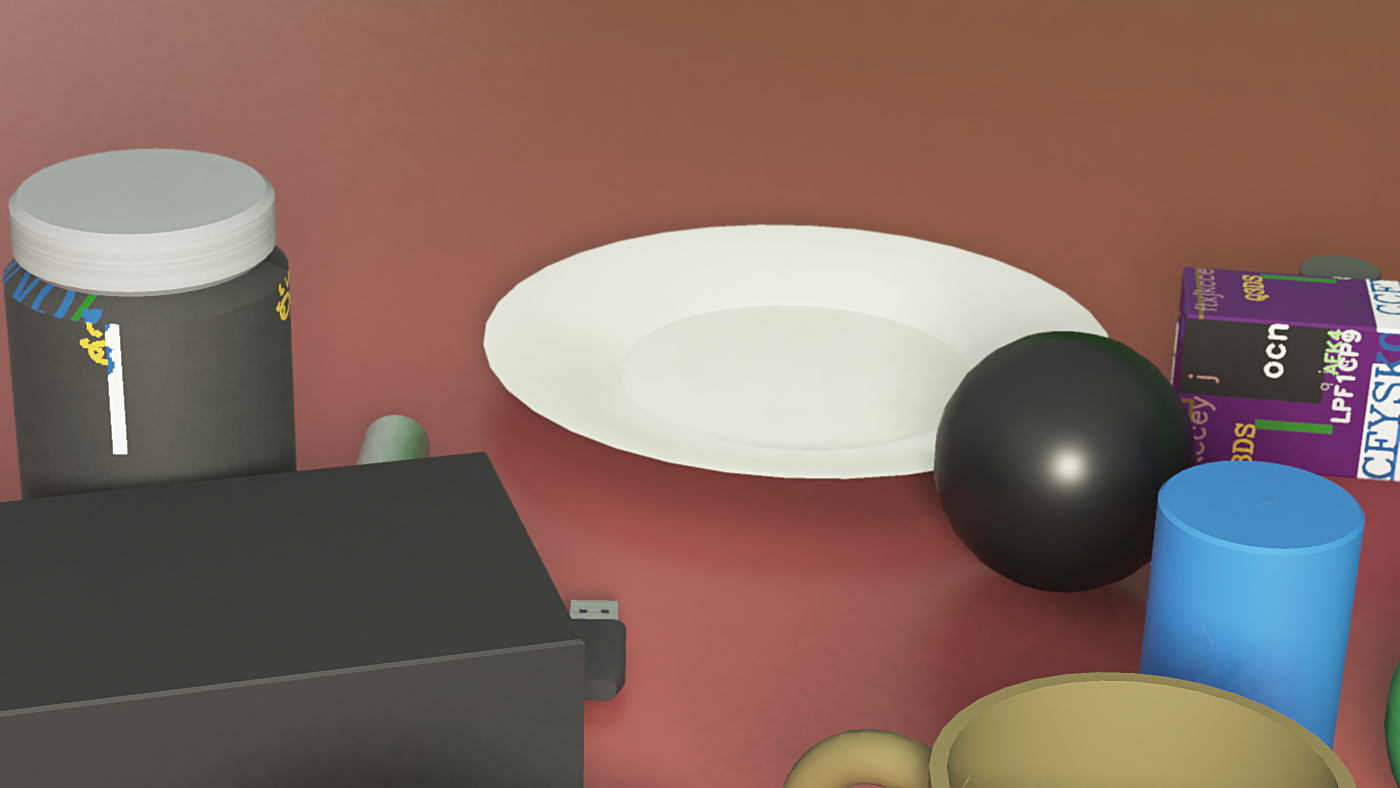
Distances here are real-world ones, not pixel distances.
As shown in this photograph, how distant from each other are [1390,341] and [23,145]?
497 mm

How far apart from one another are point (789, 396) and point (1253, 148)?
11.71 inches

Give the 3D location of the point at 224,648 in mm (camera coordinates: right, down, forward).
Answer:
(-96, 51, 560)

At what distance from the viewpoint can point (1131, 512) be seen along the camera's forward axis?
2.205 feet

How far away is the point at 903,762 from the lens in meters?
0.493

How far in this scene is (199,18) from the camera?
1135 mm

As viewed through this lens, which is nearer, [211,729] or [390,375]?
[211,729]

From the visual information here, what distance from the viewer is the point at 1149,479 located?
67.2 cm

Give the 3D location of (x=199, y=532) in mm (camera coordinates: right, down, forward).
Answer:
(-109, 30, 605)

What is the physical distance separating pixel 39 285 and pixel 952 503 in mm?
227

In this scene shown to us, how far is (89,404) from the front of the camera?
0.631 metres

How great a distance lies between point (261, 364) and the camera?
2.112 ft

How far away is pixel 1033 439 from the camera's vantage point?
670mm

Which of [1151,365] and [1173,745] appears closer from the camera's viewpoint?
[1173,745]

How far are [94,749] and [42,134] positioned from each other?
50.0cm

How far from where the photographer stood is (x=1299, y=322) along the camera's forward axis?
754 mm

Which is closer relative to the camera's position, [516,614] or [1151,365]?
[516,614]
